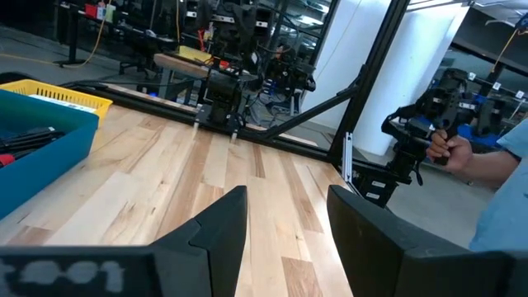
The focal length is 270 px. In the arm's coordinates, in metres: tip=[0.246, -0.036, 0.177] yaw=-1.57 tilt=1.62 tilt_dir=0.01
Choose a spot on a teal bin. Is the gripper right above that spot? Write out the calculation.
Teal bin: at (28, 174)
Where the gripper would land: below the picture
Offset right in the picture ≈ -0.240 m
Offset up in the picture ≈ 0.172 m
Picture right, in the arm's axes = (cos(yaw), sin(yaw)) = (cos(-1.57), sin(-1.57)) = (0.001, -1.000)
Picture up, in the arm's axes = (-sin(yaw), cos(yaw)) = (1.000, 0.001)
Move = offset right × picture right + offset up × picture up = -0.240 × (0.001, -1.000) + 0.172 × (1.000, 0.001) = (0.172, 0.240) m
Goal = tip + move = (0.246, -0.036) + (0.172, 0.240) = (0.418, 0.204) m
Length of the move = √(0.172² + 0.240²) = 0.295 m
Lined up (within 0.02 m)? 0.295 ≥ 0.02, so no
